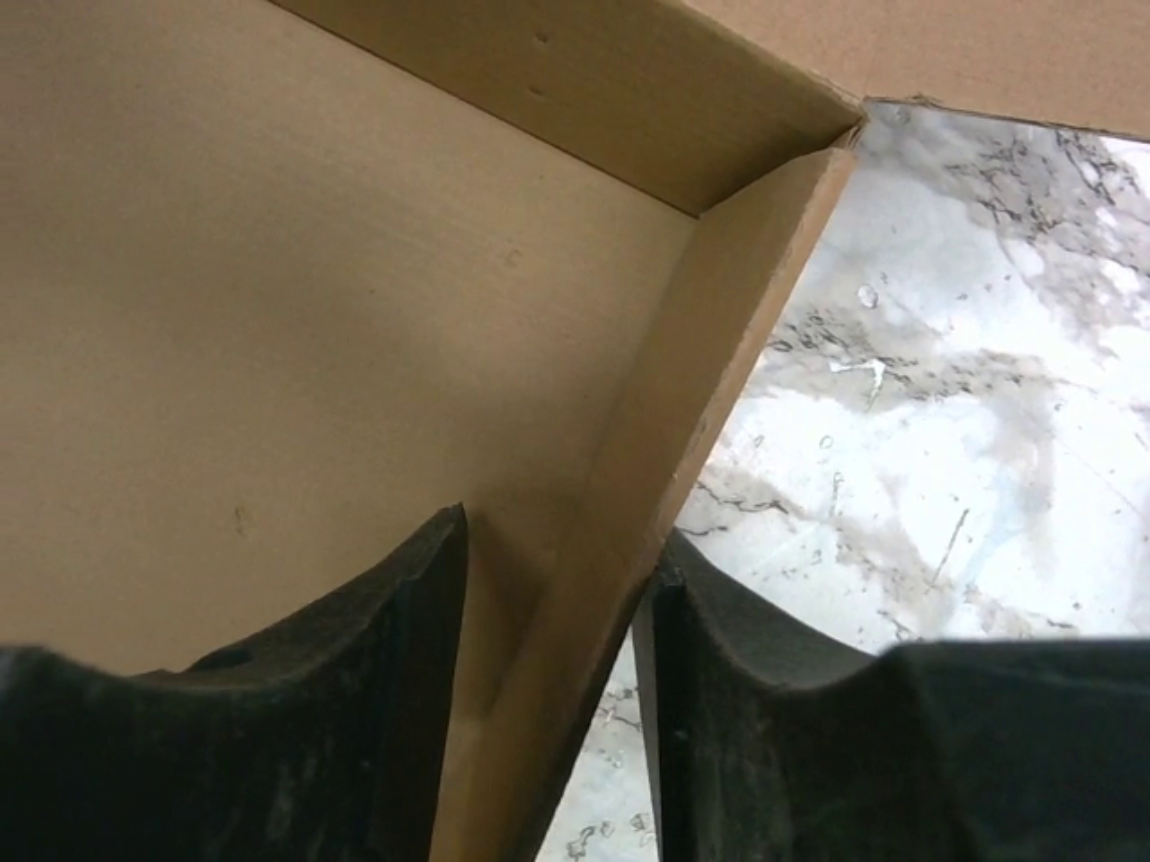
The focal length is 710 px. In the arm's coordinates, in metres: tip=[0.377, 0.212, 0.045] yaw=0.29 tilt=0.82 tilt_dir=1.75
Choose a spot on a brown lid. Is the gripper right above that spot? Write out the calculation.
Brown lid: pixel (1044, 61)
Spot straight below the gripper: (537, 504)
Offset right in the picture ≈ 0.081 m
Offset up in the picture ≈ 0.081 m
Picture right, in the arm's axes = (cos(yaw), sin(yaw)) = (cos(0.29), sin(0.29)) = (0.958, 0.286)
Picture up, in the arm's axes = (-sin(yaw), cos(yaw)) = (-0.286, 0.958)
Move = offset right × picture right + offset up × picture up = 0.081 × (0.958, 0.286) + 0.081 × (-0.286, 0.958) = (0.054, 0.101) m
New position = tip + move = (0.377, 0.212) + (0.054, 0.101) = (0.431, 0.313) m
Length of the move = √(0.054² + 0.101²) = 0.115 m
Lined up (within 0.02 m)? 0.115 ≥ 0.02, so no
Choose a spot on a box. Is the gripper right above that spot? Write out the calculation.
Box: pixel (336, 288)
Spot straight below the gripper: (537, 504)
Offset right in the picture ≈ -0.045 m
Offset up in the picture ≈ 0.051 m
Picture right, in the arm's axes = (cos(yaw), sin(yaw)) = (cos(0.29), sin(0.29)) = (0.958, 0.286)
Picture up, in the arm's axes = (-sin(yaw), cos(yaw)) = (-0.286, 0.958)
Move = offset right × picture right + offset up × picture up = -0.045 × (0.958, 0.286) + 0.051 × (-0.286, 0.958) = (-0.058, 0.036) m
New position = tip + move = (0.377, 0.212) + (-0.058, 0.036) = (0.319, 0.248) m
Length of the move = √((-0.058)² + 0.036²) = 0.068 m
Lined up (within 0.02 m)? 0.068 ≥ 0.02, so no
